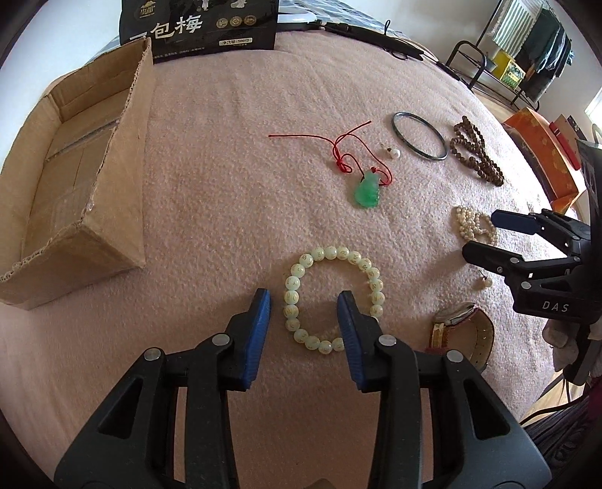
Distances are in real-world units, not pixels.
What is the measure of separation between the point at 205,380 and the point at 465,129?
35.6cm

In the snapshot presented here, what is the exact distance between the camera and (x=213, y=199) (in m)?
0.141

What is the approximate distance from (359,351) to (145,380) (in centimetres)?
7.3

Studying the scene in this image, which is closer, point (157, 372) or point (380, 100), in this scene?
point (157, 372)

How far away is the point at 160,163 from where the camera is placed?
147 mm

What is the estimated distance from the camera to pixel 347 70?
0.244 m

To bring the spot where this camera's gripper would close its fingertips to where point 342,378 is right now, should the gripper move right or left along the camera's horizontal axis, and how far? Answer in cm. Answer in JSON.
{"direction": "right", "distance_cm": 2.3}

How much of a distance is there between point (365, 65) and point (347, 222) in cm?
27.9

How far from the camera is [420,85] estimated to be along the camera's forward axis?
0.272 m

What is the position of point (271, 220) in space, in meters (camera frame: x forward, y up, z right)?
(0.140, 0.010, -0.018)

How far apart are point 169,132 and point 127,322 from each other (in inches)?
5.97

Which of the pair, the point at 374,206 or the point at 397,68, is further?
the point at 397,68

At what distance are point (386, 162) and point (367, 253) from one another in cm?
8.5

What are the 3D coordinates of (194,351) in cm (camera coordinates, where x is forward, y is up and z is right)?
(6.7, -4.0, -3.7)

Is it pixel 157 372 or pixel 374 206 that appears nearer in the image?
pixel 157 372

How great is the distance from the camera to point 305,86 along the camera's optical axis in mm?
209

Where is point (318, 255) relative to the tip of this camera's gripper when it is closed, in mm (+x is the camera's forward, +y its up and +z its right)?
(2, 24, 10)

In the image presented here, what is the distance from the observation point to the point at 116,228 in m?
0.084

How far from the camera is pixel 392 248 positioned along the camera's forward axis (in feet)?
0.476

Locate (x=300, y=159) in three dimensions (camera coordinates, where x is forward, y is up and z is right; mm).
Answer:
(163, 57, -1)

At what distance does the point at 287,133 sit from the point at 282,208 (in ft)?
0.230

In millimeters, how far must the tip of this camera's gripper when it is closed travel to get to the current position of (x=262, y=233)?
44

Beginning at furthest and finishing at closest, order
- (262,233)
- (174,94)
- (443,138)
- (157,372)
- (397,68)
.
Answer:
1. (397,68)
2. (443,138)
3. (174,94)
4. (262,233)
5. (157,372)

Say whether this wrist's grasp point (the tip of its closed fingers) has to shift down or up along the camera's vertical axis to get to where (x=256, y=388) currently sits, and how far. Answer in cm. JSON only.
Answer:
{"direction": "down", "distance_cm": 4.5}

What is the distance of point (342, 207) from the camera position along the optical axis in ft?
0.498

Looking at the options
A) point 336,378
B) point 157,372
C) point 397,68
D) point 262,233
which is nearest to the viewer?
point 157,372

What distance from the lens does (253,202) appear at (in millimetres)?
144
